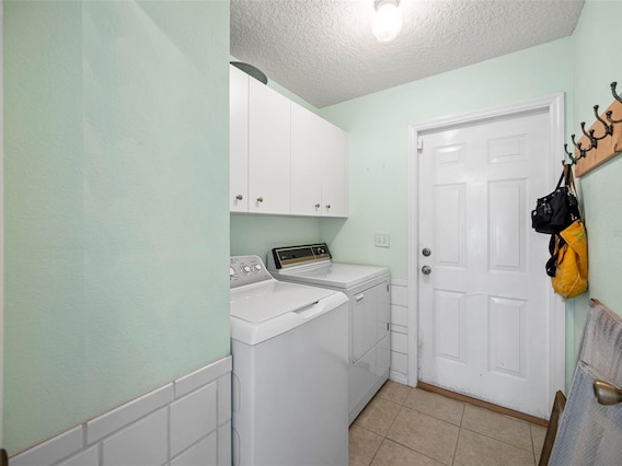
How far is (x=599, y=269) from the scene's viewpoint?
4.12 ft

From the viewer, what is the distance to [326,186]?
2201 millimetres

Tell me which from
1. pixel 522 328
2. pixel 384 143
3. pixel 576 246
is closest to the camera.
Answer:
pixel 576 246

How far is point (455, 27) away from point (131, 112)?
5.93ft

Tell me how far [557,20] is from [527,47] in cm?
25

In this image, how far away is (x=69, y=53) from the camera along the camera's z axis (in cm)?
55

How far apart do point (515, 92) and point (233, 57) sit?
74.5 inches

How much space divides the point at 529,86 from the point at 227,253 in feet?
7.13

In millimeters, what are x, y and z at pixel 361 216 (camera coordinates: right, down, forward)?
(444, -150, 2418)

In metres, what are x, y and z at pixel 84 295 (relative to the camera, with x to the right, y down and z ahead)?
(-0.49, 0.14, 0.57)

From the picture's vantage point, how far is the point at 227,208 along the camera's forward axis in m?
0.90

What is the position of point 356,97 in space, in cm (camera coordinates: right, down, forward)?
(40, -120, 243)

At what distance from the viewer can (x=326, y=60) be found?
1865 millimetres

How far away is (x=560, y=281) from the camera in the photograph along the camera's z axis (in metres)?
1.52

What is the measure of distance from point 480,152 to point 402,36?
96 centimetres

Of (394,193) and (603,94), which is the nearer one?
(603,94)

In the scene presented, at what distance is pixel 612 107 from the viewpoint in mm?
1013

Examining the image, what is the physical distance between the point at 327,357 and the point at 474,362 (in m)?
1.41

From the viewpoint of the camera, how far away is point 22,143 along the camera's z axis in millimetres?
496

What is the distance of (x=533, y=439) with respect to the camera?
1.67 metres

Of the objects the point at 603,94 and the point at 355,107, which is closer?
the point at 603,94

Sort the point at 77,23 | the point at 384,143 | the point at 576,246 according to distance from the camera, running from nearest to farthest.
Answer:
the point at 77,23 → the point at 576,246 → the point at 384,143

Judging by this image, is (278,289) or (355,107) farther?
(355,107)
